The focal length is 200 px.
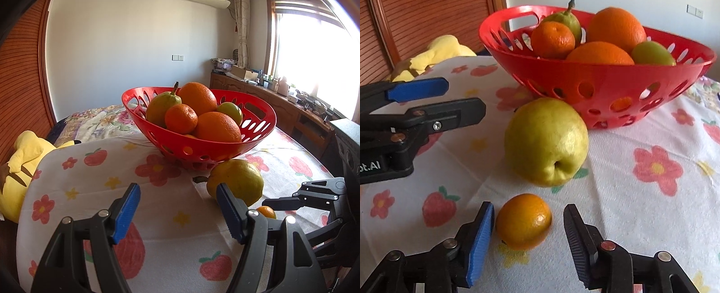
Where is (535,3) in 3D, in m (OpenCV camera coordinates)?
(-0.021, -1.522, 1.670)

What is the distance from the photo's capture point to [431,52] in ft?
1.732

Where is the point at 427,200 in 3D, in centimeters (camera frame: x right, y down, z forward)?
(-9.5, 4.5, 14.2)

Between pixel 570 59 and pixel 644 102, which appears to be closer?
pixel 644 102

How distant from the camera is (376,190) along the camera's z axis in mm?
148

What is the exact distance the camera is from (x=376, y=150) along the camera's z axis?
0.059 meters

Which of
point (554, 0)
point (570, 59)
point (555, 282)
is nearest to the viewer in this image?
point (555, 282)

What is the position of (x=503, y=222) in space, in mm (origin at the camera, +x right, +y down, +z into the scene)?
(-21, 44, 105)

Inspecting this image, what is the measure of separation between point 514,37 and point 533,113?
0.162 m

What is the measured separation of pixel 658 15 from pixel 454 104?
199.0 centimetres

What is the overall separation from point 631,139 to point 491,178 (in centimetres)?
13.7

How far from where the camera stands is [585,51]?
0.155 metres

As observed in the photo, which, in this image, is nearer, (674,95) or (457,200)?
(674,95)

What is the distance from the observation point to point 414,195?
0.145 metres

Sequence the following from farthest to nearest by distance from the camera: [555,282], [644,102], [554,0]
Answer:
[554,0] → [644,102] → [555,282]

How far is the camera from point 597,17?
0.195m

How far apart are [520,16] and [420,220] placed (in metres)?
0.267

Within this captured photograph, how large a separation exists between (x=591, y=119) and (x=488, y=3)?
1.189m

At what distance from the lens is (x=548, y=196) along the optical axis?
0.144 meters

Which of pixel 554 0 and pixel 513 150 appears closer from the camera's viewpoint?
pixel 513 150

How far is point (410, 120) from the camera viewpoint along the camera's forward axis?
82 mm

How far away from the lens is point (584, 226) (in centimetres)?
9.1

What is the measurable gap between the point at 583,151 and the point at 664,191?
0.087 metres
